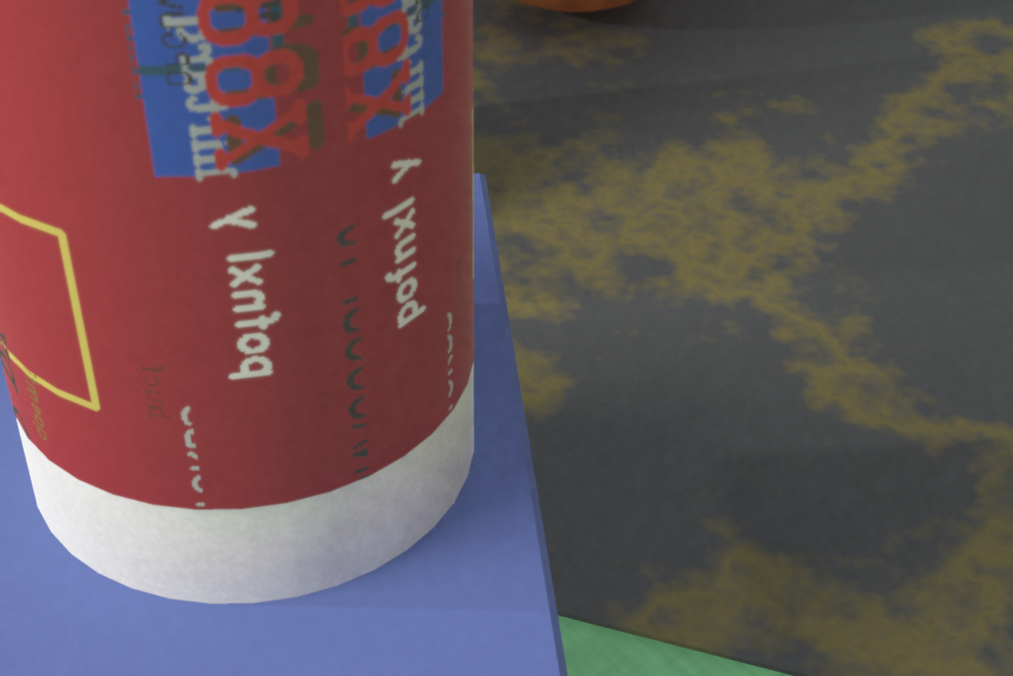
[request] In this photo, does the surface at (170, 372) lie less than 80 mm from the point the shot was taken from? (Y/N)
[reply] N
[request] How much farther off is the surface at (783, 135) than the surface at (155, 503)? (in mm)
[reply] 212 mm
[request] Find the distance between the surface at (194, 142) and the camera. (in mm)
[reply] 143 mm
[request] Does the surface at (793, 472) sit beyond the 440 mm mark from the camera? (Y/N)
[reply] N
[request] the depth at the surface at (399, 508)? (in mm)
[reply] 183 mm
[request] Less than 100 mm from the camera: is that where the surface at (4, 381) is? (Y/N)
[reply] N
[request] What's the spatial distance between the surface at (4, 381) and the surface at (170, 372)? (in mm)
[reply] 61 mm
